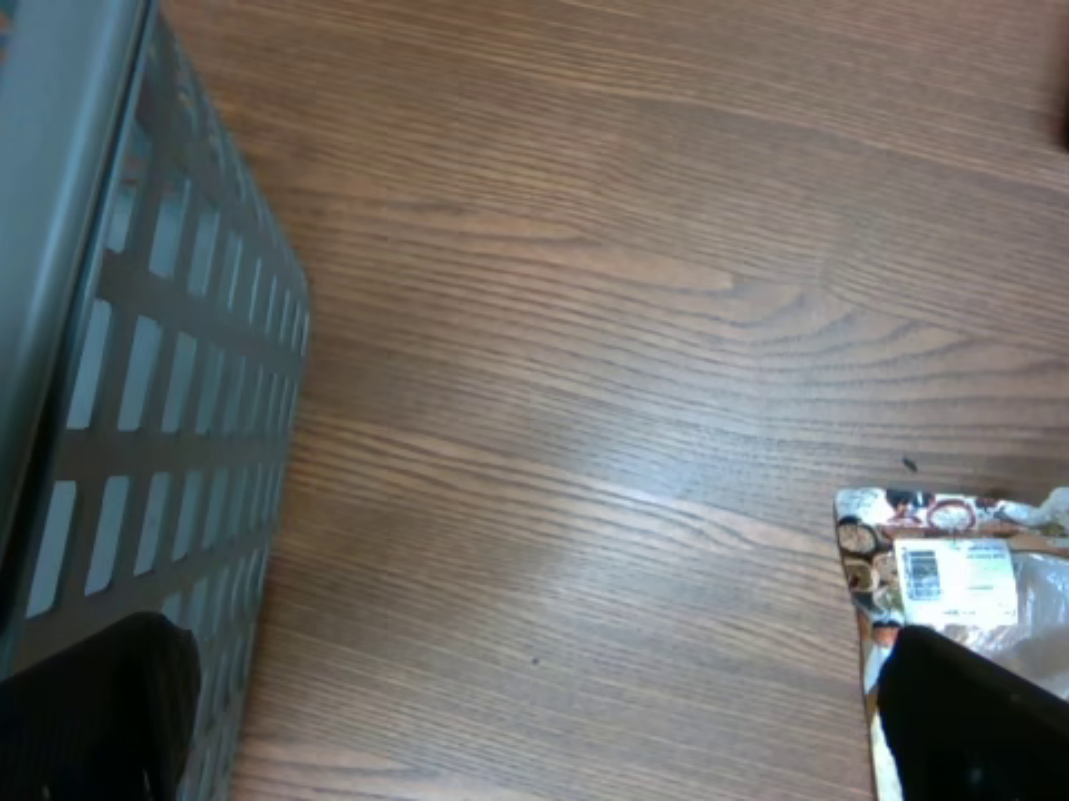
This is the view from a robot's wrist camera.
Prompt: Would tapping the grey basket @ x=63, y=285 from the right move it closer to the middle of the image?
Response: no

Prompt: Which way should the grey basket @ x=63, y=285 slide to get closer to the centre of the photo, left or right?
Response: right

